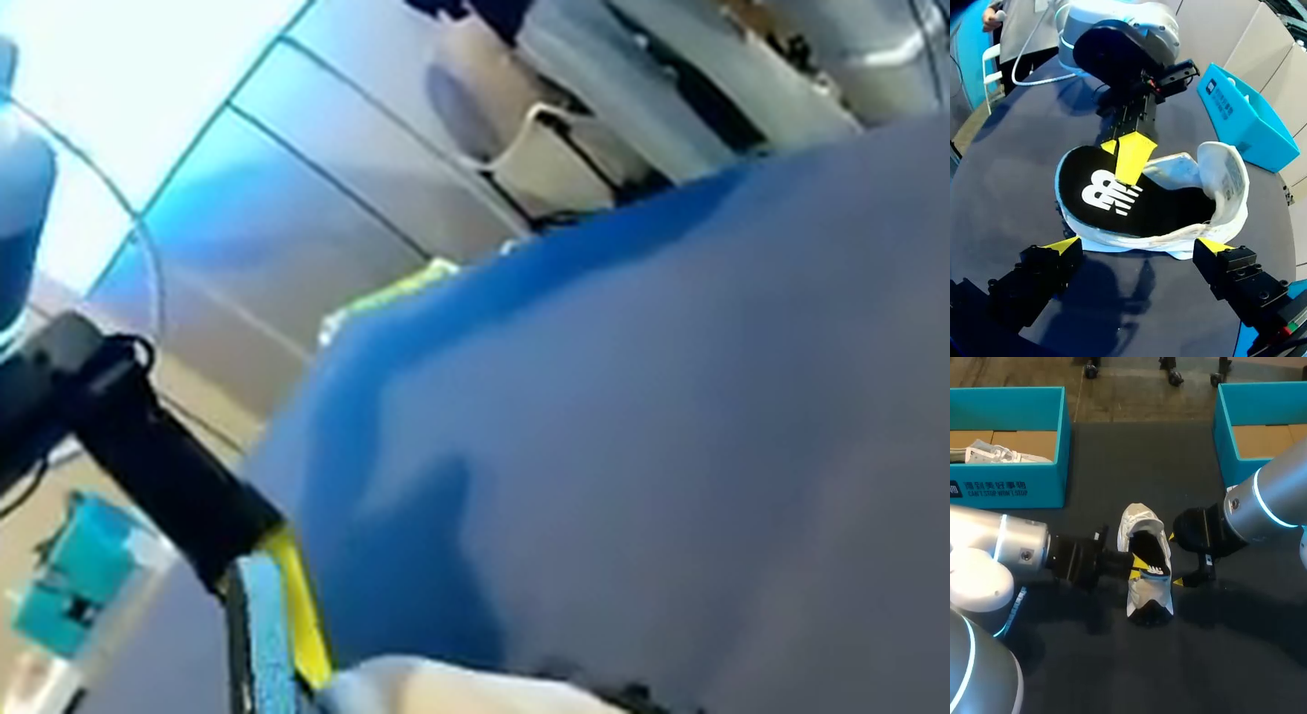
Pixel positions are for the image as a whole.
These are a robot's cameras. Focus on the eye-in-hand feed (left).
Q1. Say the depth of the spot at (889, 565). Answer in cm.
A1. ~18.6cm

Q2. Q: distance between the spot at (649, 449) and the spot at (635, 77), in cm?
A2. ~125.1cm

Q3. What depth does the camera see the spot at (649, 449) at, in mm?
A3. ~313mm

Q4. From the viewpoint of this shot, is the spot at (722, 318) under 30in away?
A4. yep

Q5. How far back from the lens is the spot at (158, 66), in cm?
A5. ~167.8cm

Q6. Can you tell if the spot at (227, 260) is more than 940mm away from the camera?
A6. yep

